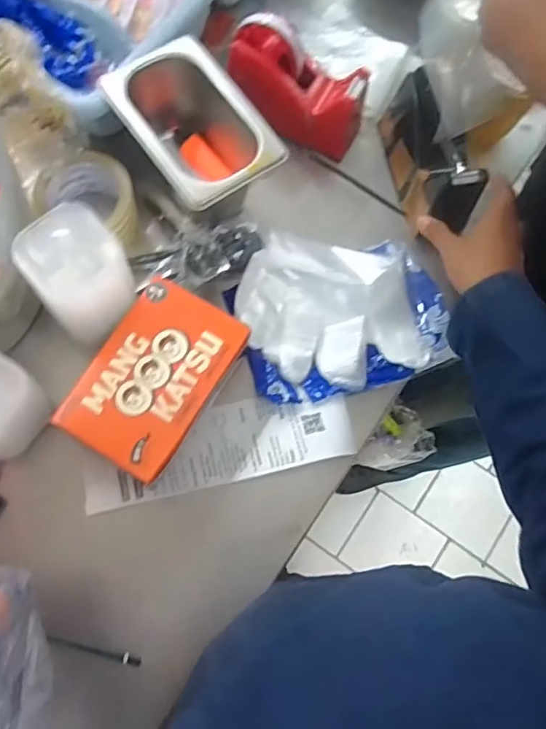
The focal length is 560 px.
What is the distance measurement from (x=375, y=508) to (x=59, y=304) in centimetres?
109.9

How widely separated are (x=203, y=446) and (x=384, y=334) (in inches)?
8.70

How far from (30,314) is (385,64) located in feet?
1.65

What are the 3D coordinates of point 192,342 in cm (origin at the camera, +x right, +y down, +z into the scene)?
(-7.5, -2.0, 52.1)

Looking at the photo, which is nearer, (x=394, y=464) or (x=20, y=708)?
(x=20, y=708)

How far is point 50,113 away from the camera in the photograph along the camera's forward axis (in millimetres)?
549

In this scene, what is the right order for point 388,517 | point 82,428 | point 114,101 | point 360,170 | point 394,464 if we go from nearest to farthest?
point 82,428, point 114,101, point 360,170, point 394,464, point 388,517

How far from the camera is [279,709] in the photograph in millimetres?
269

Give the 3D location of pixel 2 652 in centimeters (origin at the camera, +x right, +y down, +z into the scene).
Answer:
(-16.4, 17.5, 31.7)

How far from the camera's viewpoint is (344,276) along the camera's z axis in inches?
23.45

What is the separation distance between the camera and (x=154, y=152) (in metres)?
0.55

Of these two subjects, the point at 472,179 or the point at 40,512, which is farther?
the point at 472,179

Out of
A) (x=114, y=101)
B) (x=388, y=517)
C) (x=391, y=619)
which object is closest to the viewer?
(x=391, y=619)

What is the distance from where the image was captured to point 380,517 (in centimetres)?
138.5

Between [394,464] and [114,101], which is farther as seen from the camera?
[394,464]

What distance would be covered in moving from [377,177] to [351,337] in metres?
0.24

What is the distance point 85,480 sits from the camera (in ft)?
1.74

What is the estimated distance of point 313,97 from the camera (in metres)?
0.64

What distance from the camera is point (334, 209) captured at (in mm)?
695

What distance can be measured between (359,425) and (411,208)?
0.839 ft

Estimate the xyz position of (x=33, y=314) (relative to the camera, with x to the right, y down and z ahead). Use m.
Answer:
(-0.248, -0.051, 0.569)

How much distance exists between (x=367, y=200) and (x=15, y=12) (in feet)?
1.42

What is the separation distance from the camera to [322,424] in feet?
1.85
